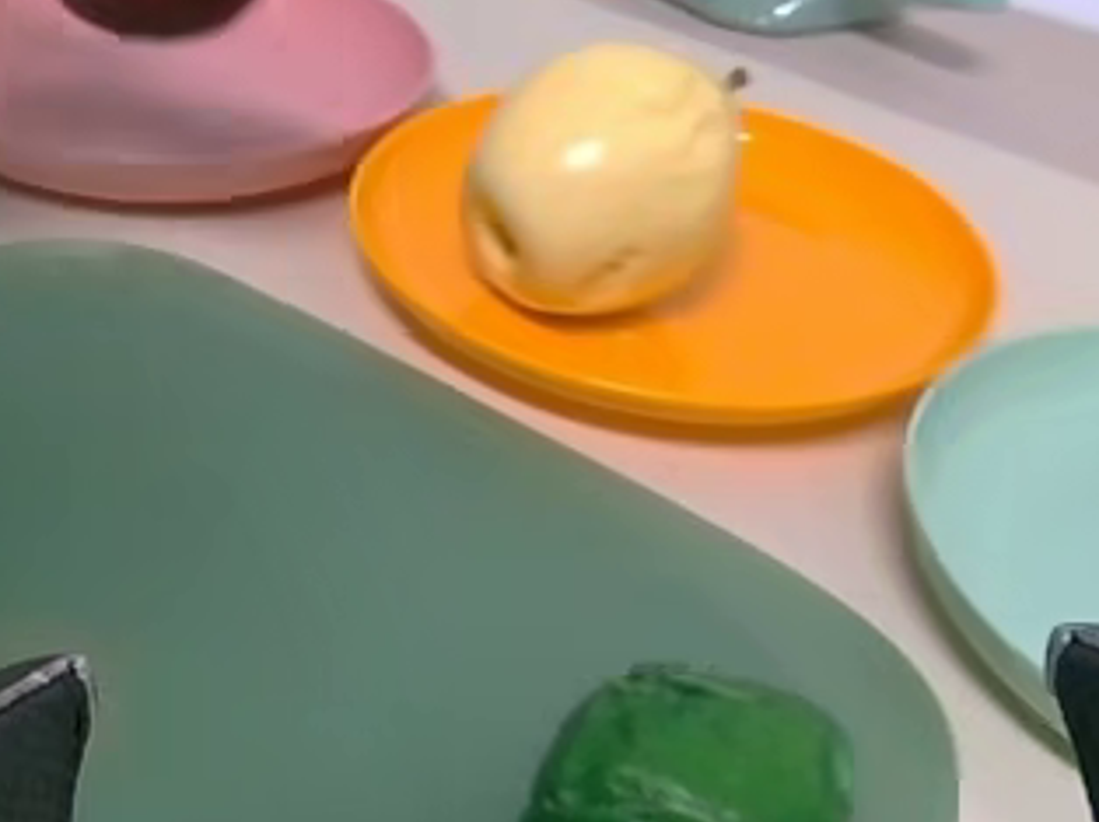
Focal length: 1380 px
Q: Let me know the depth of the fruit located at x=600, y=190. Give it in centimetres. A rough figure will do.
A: 36
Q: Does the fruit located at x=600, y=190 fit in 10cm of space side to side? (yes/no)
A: yes
